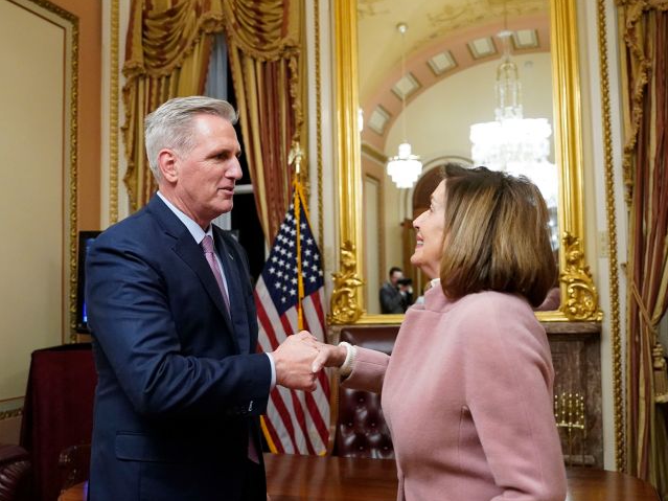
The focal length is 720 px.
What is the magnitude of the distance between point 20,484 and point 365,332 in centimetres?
178

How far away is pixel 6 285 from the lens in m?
4.56

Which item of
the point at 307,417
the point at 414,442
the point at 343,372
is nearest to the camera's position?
the point at 414,442

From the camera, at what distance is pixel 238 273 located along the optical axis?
6.71ft

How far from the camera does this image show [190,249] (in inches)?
72.3

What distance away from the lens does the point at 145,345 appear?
1.64m

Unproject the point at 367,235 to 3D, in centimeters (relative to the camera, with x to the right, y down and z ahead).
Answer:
(22, -9, 466)

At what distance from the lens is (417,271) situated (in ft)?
15.4

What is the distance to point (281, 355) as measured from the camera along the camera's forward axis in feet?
5.89

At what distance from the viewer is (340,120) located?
475 centimetres

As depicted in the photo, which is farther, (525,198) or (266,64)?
(266,64)

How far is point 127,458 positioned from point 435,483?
773 mm

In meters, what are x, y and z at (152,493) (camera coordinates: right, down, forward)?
(-0.42, 0.56, 1.69)

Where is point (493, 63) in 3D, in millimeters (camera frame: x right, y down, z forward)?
(1001, -1171, 4494)

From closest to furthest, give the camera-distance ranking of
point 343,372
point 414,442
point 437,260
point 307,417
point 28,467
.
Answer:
point 414,442 → point 437,260 → point 343,372 → point 28,467 → point 307,417

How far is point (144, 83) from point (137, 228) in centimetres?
376

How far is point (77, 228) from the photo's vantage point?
5140mm

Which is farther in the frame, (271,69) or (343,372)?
(271,69)

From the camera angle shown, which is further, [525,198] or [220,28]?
[220,28]

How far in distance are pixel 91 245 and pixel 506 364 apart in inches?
42.7

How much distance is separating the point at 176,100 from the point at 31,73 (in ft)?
10.8

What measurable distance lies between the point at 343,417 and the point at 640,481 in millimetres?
1399

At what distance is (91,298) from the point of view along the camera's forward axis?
5.81ft
